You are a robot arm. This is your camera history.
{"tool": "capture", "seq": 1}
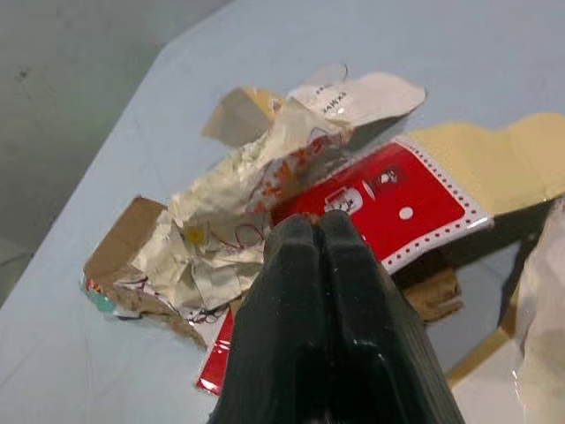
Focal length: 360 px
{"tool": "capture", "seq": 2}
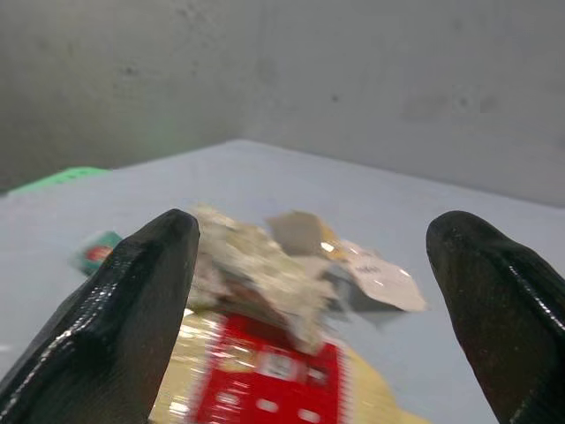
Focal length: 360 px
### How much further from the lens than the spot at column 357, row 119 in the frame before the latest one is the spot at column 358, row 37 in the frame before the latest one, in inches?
3.3 inches

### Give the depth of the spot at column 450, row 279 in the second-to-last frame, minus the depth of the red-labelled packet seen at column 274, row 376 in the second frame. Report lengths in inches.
-2.2 inches

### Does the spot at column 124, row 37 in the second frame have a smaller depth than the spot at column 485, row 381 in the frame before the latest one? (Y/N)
N

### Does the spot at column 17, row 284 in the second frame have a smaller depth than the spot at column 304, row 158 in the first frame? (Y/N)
N

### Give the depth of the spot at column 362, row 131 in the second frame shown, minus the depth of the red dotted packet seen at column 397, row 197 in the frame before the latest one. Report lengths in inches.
27.1 inches

